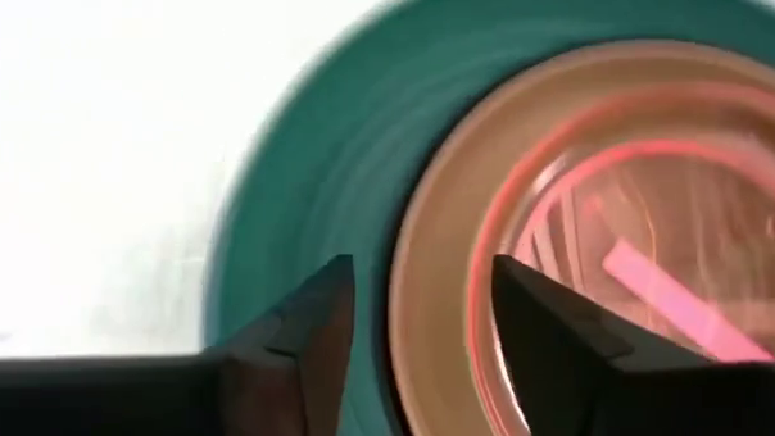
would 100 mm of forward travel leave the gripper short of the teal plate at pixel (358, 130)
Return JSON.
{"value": false}
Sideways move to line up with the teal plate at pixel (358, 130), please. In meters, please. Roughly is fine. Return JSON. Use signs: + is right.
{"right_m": -0.02}
